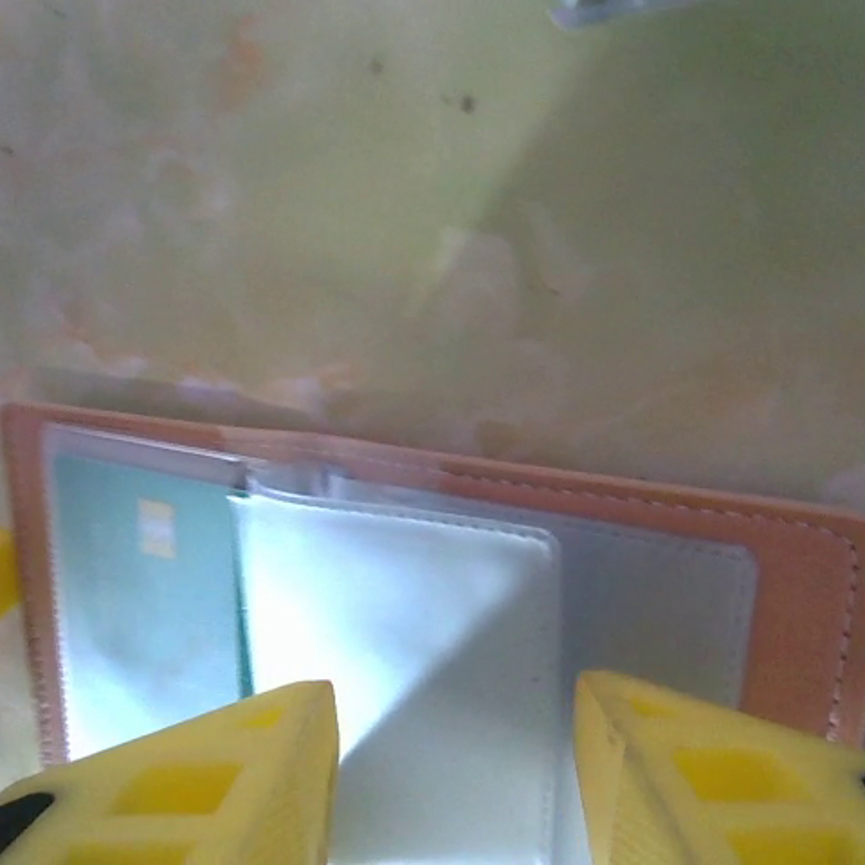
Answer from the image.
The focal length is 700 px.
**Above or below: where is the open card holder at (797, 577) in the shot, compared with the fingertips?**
Above

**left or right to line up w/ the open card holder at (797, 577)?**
Right

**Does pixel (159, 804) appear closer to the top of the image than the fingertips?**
No

